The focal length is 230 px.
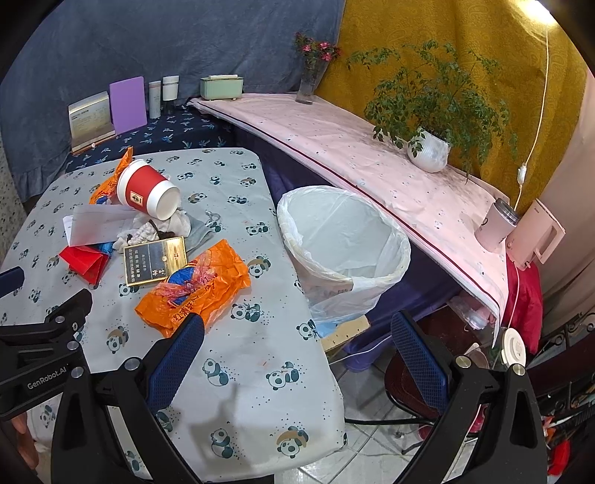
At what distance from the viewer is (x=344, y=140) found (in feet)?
2.296

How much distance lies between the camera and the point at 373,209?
0.471m

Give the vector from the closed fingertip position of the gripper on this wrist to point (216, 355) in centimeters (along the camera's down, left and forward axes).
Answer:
(7.9, 9.2, 9.4)

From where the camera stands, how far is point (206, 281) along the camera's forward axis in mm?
276

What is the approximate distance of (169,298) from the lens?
245 millimetres

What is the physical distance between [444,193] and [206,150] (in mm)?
708

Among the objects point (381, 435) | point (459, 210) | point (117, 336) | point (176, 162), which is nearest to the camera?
point (117, 336)

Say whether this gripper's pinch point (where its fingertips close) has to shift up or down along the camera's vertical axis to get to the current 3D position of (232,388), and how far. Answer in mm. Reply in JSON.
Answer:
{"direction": "down", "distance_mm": 107}

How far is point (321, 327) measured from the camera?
1.264ft

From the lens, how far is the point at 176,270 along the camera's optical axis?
0.263 meters

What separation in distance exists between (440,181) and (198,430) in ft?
2.914

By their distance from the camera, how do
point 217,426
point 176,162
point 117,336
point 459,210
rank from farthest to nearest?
1. point 459,210
2. point 176,162
3. point 117,336
4. point 217,426

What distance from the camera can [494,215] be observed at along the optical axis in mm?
414

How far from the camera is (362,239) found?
0.519m

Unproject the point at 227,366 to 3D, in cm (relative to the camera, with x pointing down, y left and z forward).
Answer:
(12.5, 7.7, 21.8)

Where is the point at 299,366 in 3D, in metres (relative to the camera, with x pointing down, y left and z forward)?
(0.130, 0.000, 0.234)

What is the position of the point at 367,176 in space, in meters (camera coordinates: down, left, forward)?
(-0.174, -0.161, 0.512)

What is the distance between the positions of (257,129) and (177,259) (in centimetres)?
52.0

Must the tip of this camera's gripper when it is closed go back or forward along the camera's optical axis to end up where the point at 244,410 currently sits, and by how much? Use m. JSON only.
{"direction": "forward", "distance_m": 0.059}

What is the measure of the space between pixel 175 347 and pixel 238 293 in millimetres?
208

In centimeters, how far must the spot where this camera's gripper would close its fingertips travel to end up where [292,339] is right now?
14.4

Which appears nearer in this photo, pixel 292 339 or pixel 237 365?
pixel 237 365

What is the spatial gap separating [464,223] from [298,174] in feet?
1.814

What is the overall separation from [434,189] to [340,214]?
34.7 centimetres

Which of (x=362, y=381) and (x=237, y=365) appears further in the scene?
(x=362, y=381)

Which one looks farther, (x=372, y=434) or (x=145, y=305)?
(x=372, y=434)

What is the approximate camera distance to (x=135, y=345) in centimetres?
20.2
